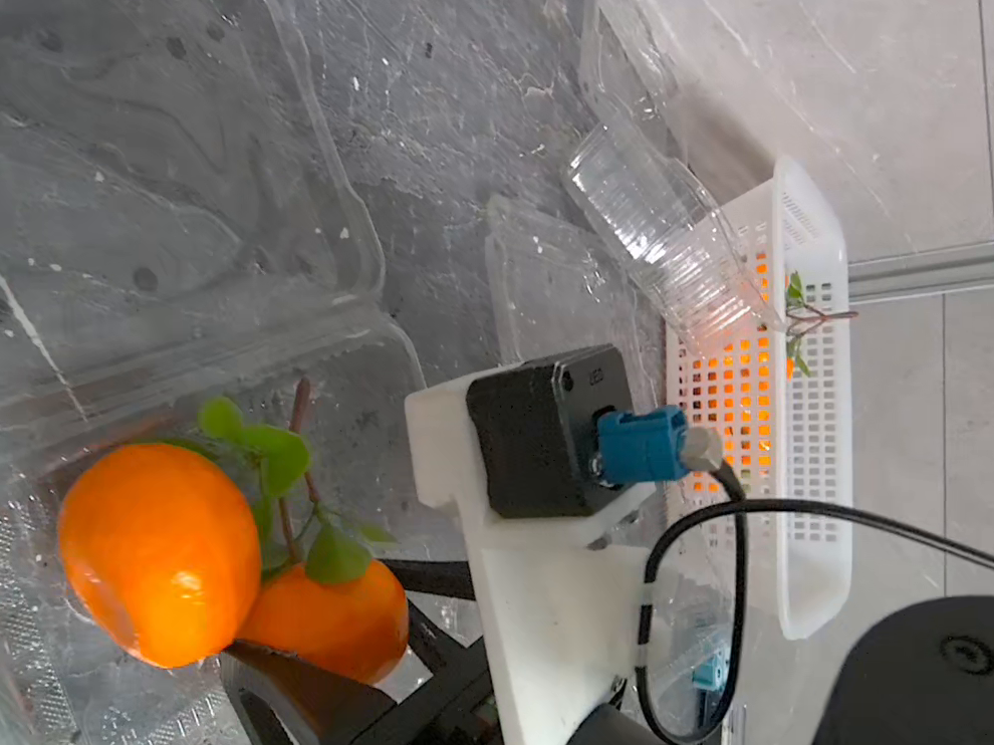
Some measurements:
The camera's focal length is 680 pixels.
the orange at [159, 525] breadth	0.060 m
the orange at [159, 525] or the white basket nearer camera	the orange
